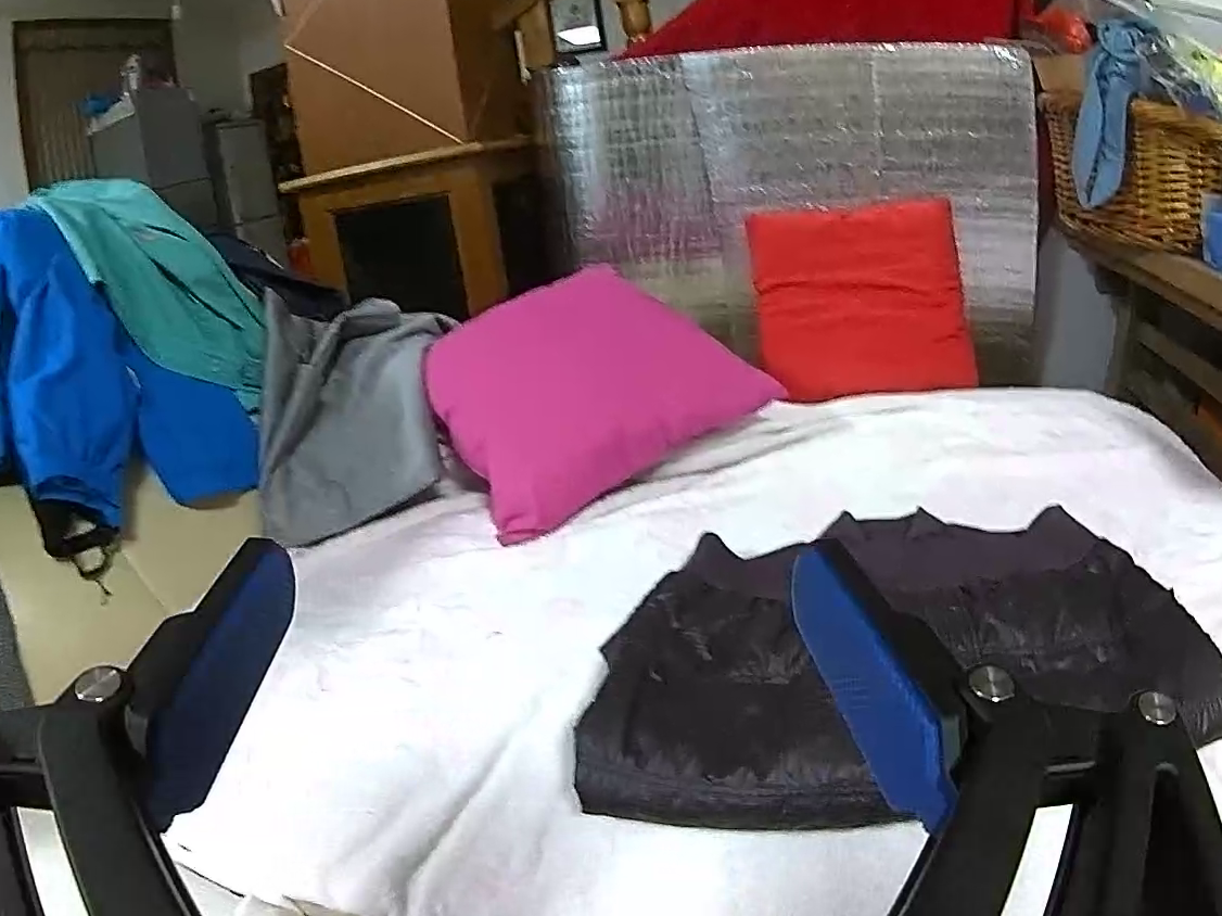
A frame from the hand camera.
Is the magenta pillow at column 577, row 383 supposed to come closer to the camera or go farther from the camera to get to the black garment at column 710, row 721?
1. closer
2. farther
1. closer
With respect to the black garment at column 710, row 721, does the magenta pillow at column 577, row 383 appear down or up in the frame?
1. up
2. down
1. up
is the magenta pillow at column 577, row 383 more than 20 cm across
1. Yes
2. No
1. Yes
